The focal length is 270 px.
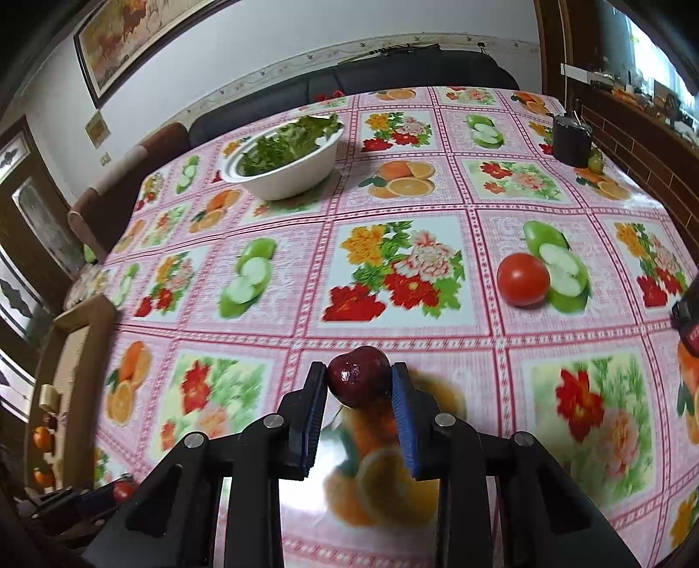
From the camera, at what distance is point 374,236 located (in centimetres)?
20.9

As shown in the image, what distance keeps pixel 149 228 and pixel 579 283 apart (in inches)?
22.54

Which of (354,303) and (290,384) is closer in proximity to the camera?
(290,384)

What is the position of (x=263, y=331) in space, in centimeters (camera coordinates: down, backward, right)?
(2.1, -17.8, -6.5)

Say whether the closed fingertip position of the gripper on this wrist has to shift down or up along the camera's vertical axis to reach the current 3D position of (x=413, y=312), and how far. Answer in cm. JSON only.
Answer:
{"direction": "up", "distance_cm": 3.0}

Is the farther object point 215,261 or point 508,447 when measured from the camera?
point 215,261

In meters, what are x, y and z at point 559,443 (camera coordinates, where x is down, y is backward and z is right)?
(0.073, -0.094, 0.104)

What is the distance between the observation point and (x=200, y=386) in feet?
0.532

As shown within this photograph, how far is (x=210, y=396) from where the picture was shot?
0.511 feet

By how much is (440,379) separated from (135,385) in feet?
0.824

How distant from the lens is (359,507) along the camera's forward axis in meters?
0.102

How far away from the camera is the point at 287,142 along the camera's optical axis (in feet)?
0.796

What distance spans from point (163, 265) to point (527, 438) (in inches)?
14.55

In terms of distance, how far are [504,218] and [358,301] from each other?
13.8cm

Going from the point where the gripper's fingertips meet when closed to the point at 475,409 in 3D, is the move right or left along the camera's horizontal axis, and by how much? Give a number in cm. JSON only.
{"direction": "right", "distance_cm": 5.9}

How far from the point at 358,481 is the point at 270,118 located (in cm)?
50.8

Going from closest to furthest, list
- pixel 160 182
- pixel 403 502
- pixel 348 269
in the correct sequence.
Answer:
pixel 403 502 → pixel 348 269 → pixel 160 182

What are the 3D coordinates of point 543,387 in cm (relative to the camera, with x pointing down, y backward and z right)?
(4.7, -11.5, 10.1)

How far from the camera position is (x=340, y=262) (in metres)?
0.201

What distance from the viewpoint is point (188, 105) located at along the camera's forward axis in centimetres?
116.6

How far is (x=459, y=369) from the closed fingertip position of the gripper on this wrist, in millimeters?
55

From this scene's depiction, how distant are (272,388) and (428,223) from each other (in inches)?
6.53

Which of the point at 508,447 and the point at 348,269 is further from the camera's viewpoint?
the point at 348,269

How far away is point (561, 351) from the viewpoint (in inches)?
4.80

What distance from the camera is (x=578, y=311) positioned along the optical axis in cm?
13.2

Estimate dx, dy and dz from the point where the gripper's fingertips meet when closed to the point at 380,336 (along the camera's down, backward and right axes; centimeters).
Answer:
(-1.5, -2.9, 1.3)

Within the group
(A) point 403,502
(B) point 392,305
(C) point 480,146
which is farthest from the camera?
(C) point 480,146
